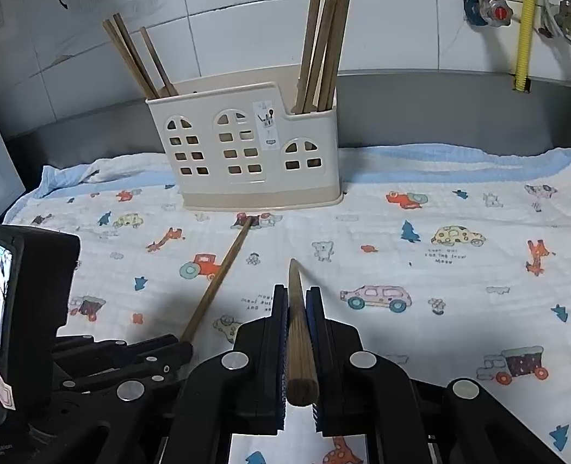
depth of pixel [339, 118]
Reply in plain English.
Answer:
Measured from the camera, pixel [339, 118] is 42.0 centimeters away.
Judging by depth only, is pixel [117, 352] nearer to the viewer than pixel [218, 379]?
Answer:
no
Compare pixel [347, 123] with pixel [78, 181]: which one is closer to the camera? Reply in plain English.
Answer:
Of pixel [347, 123] and pixel [78, 181], nearest the camera position is pixel [347, 123].
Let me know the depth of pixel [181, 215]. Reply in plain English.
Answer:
In camera coordinates, pixel [181, 215] has a depth of 38.9 centimeters.
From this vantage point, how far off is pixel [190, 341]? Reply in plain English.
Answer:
The depth of pixel [190, 341] is 24.5 centimeters.
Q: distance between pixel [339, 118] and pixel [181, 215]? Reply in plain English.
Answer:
Going straight from pixel [339, 118] to pixel [181, 215] covers 23.7 centimeters.
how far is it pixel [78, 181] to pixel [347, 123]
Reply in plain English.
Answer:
distance from pixel [78, 181] to pixel [347, 123] is roughly 47.0 centimeters
